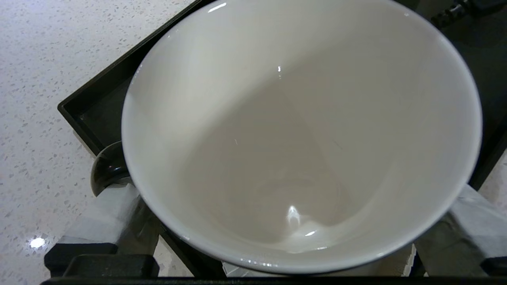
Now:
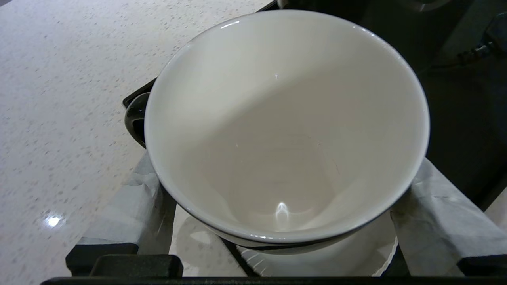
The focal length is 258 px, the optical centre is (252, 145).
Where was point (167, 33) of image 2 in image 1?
[111, 25]
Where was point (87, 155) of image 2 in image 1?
[22, 174]
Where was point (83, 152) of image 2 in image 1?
[18, 170]
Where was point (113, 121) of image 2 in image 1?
[53, 131]
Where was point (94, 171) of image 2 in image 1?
[32, 192]
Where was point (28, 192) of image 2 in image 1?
out of view
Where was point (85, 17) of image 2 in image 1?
[15, 14]
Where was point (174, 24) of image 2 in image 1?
[119, 15]
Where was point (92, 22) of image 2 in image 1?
[23, 20]
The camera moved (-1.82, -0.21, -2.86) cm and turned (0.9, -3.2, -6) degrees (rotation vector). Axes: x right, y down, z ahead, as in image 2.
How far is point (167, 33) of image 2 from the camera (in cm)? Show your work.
In image 1: (111, 25)
Lens distortion: small
Without the rotation = (111, 25) rotated by (-0.9, 3.2, 6) degrees = (143, 20)
Shift in x = 143 - 167 = -24 px
Pixels from centre = 143 - 252 = -109 px
Depth = (focal length * move right - pixels from centre * move ahead) / shift = (258 * (-1.82) - (-109) * (-2.86)) / (-24) = (-469.56 - 311.74) / (-24) = -781.3 / (-24) = 32.6 cm
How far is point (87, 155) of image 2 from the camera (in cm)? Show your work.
In image 1: (22, 174)
Lens distortion: small
Without the rotation = (22, 174) rotated by (-0.9, 3.2, 6) degrees = (45, 154)
Shift in x = 45 - 87 = -42 px
Pixels from centre = 45 - 252 = -207 px
Depth = (focal length * move right - pixels from centre * move ahead) / shift = (258 * (-1.82) - (-207) * (-2.86)) / (-42) = (-469.56 - 592.02) / (-42) = -1061.58 / (-42) = 25.3 cm
